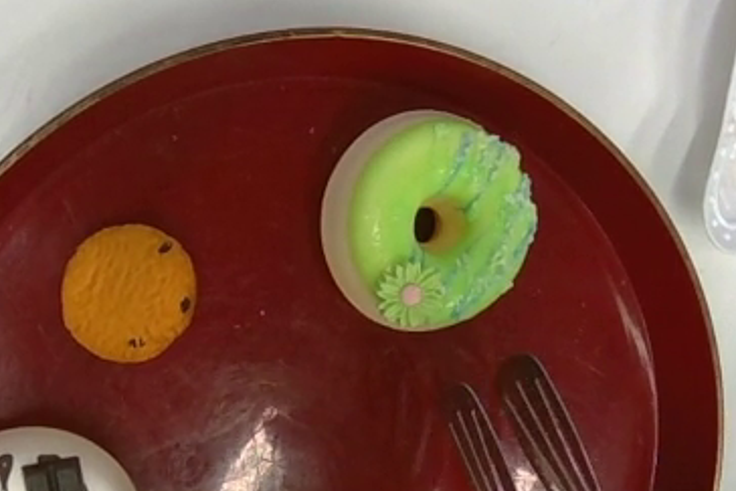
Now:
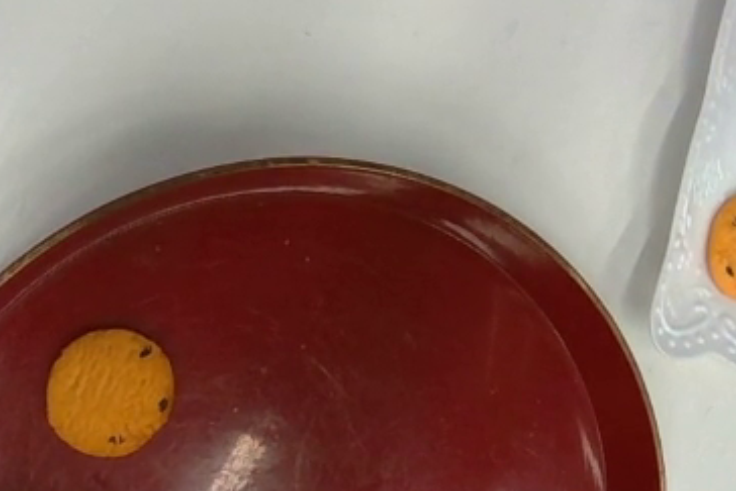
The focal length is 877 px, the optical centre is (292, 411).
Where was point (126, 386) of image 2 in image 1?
[145, 285]
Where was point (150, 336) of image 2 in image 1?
[169, 231]
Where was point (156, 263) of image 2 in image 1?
[174, 153]
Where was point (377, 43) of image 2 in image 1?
out of view
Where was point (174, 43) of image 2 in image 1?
out of view
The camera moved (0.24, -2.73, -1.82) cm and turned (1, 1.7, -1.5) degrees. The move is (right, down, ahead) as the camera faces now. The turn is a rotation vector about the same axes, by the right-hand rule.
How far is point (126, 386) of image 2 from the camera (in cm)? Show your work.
Same point in image 1: (145, 285)
Lens distortion: small
With the camera's turn undone = (145, 285) rotated by (-1, -1.7, 1.5) degrees = (122, 296)
Shift in y = 296 - 386 = -90 px
Pixels from centre = 296 - 411 = -115 px
Depth = (focal length · move down - pixels from centre · move ahead) / shift = (877 · (-2.73) - (-115) · (-1.82)) / (-90) = (-2394.21 - 209.3) / (-90) = -2603.51 / (-90) = 28.9 cm
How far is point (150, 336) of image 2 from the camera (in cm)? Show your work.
Same point in image 1: (169, 231)
Lens distortion: small
With the camera's turn undone = (169, 231) rotated by (-1, -1.7, 1.5) degrees = (147, 243)
Shift in y = 243 - 336 = -93 px
Pixels from centre = 243 - 411 = -168 px
Depth = (focal length · move down - pixels from centre · move ahead) / shift = (877 · (-2.73) - (-168) · (-1.82)) / (-93) = (-2394.21 - 305.76) / (-93) = -2699.97 / (-93) = 29.0 cm
